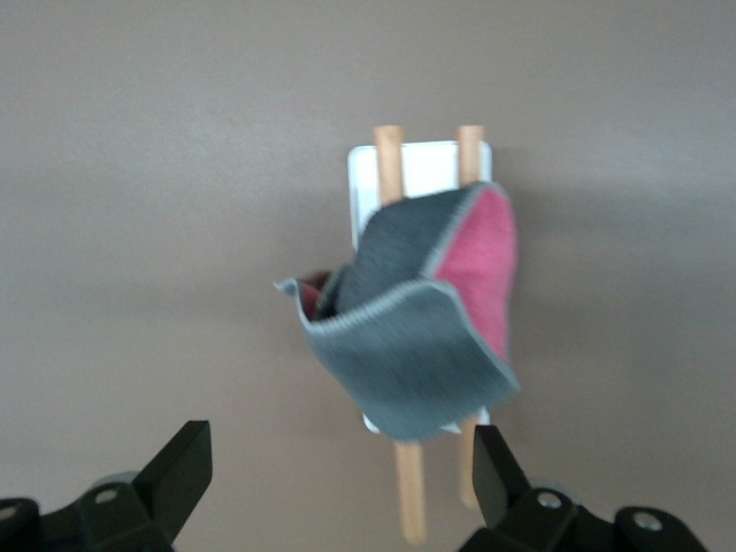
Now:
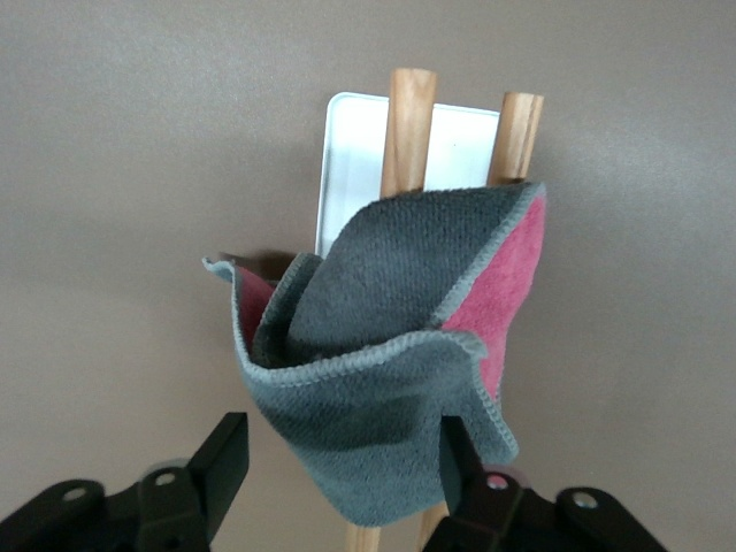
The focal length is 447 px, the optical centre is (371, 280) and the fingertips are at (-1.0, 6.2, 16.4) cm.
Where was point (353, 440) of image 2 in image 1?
[382, 368]
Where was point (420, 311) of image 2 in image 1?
[412, 274]
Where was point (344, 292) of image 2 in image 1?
[365, 272]
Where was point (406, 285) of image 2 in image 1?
[401, 259]
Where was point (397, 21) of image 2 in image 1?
[390, 91]
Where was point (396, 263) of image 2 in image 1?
[393, 247]
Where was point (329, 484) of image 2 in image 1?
[373, 407]
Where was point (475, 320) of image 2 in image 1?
[460, 282]
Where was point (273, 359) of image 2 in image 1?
[324, 319]
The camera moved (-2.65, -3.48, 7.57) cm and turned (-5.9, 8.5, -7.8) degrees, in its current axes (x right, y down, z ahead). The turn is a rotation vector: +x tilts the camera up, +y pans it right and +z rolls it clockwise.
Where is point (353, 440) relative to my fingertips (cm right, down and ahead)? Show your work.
Match in image 1: (382, 368)
Lens distortion: small
Corrected for the turn = (382, 368) rotated by (5.9, -8.5, 7.8) degrees = (307, 318)
Parallax in y = 318 - 440 = -122 px
Pixels from centre = 318 - 280 = 38 px
Depth = (focal length * move down - pixels from centre * move ahead) / parallax = (447 * (-3.48) - 38 * 7.57) / (-122) = (-1555.56 - 287.66) / (-122) = -1843.22 / (-122) = 15.1 cm
Right of the camera = (x - centre x) * depth / focal length = (353 - 371) * 15.1 / 447 = -0.6 cm
Down from the camera = (y - centre y) * depth / focal length = (440 - 280) * 15.1 / 447 = 5.4 cm
Offset = (right, down, depth) - fingertips = (-0.6, 5.4, 15.1) - (-1.0, 6.2, 16.4) = (0.4, -0.8, -1.3) cm
Between the fingers? yes
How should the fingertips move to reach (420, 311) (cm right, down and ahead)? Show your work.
Match in image 1: (412, 274)
Lens distortion: small
Corrected for the turn = (412, 274) rotated by (5.9, -8.5, 7.8) degrees = (349, 229)
Parallax in y = 229 - 311 = -82 px
Pixels from centre = 229 - 280 = -51 px
Depth = (focal length * move down - pixels from centre * move ahead) / parallax = (447 * (-3.48) - (-51) * 7.57) / (-82) = (-1555.56 - (-386.07)) / (-82) = -1169.49 / (-82) = 14.3 cm
Right of the camera = (x - centre x) * depth / focal length = (420 - 371) * 14.3 / 447 = 1.6 cm
Down from the camera = (y - centre y) * depth / focal length = (311 - 280) * 14.3 / 447 = 1.0 cm
Offset = (right, down, depth) - fingertips = (1.6, 1.0, 14.3) - (-1.0, 6.2, 16.4) = (2.6, -5.2, -2.1) cm
Between the fingers? no
